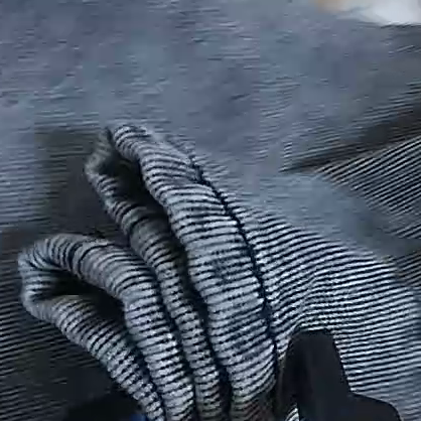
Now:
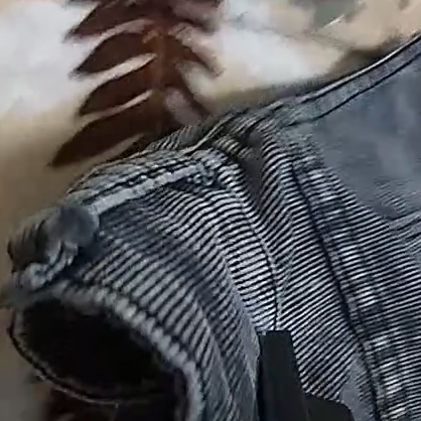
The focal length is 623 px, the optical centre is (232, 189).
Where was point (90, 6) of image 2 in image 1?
out of view
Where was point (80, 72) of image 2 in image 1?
out of view
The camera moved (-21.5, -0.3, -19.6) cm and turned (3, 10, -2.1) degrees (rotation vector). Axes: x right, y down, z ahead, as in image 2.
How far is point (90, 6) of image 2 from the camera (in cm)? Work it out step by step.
Same point in image 1: out of view, so can't triangulate
Estimated depth ≈ 19.9 cm
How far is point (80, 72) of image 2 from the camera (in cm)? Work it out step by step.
Same point in image 1: out of view, so can't triangulate
Estimated depth ≈ 19.0 cm
